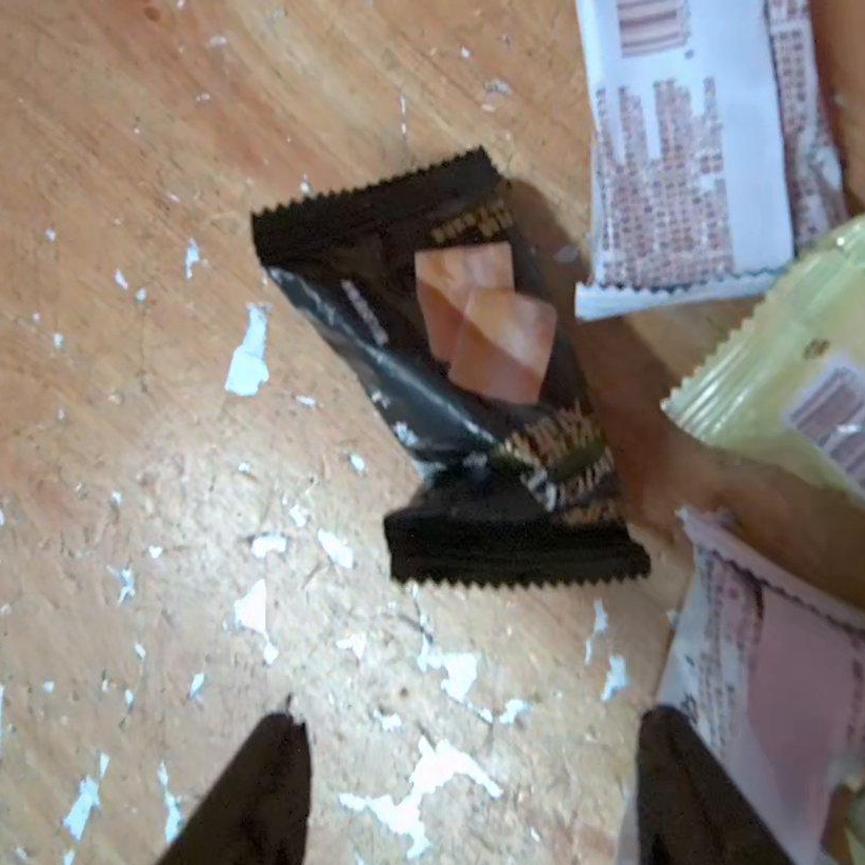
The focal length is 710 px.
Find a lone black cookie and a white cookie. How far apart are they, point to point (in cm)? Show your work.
Lone black cookie: at (464, 388), depth ≈ 11.8 cm
White cookie: at (781, 683), depth ≈ 11.5 cm
Offset across the image ≈ 6.8 cm
Depth offset = 11.8 - 11.5 = 0.3 cm
Straight-line distance = sqrt(offset across the image^2 + depth offset^2) = sqrt(6.8^2 + 0.3^2) = 6.8 cm
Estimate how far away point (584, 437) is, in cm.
12.2
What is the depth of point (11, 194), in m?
0.167
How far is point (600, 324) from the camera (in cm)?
14.5
